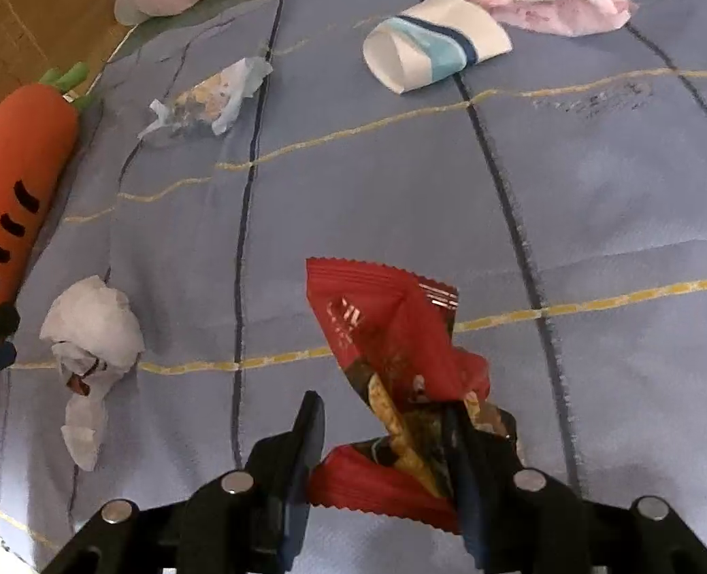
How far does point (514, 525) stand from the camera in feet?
0.205

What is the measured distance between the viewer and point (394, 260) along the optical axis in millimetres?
221

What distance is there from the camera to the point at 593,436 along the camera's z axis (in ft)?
0.489

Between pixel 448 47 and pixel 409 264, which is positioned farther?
pixel 448 47

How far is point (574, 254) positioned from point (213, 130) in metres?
0.278

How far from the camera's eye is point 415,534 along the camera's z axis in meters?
0.159

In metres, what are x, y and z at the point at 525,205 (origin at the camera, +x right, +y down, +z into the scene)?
(0.091, -0.044, 0.207)

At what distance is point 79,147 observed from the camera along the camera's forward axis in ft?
1.539

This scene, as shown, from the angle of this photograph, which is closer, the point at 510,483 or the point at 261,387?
the point at 510,483

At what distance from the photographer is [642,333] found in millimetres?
157

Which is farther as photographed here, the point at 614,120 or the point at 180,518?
the point at 614,120

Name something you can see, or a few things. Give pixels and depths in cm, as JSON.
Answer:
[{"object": "paper cup", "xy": [432, 41], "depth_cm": 24.2}, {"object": "crumpled white tissue", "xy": [90, 345], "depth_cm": 22.4}, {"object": "bluish crumpled wrapper", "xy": [207, 100], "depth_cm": 32.0}, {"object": "pink crumpled wrapper", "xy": [563, 1], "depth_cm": 21.5}, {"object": "crumpled red snack wrapper", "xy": [392, 331], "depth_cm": 11.3}, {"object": "blue checked blanket", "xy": [629, 386], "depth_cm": 15.1}]

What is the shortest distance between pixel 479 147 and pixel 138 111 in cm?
41.0

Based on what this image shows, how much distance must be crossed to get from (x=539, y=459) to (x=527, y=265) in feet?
0.305

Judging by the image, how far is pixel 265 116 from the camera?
32.2 cm

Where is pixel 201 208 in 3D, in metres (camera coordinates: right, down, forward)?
(-0.115, -0.059, 0.297)

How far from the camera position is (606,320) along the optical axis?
167mm

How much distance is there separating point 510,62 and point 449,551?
0.306 metres
